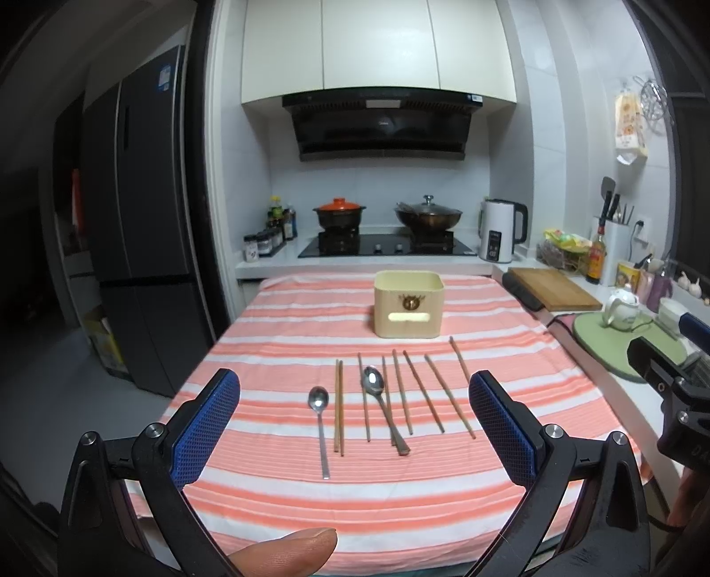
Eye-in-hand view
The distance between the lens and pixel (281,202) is 148.5 centimetres.
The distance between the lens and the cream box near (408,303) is 60.0 centimetres.
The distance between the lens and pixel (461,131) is 112.8 centimetres.
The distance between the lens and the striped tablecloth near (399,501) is 27.0 centimetres.
